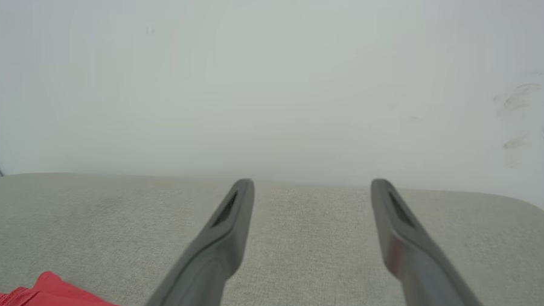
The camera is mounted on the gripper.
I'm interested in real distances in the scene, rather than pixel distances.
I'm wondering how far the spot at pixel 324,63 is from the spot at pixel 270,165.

267 mm

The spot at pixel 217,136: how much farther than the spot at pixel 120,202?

215 mm

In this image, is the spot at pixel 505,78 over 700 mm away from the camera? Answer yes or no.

no

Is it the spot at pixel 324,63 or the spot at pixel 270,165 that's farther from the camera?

the spot at pixel 270,165

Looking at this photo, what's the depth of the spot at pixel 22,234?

452 mm

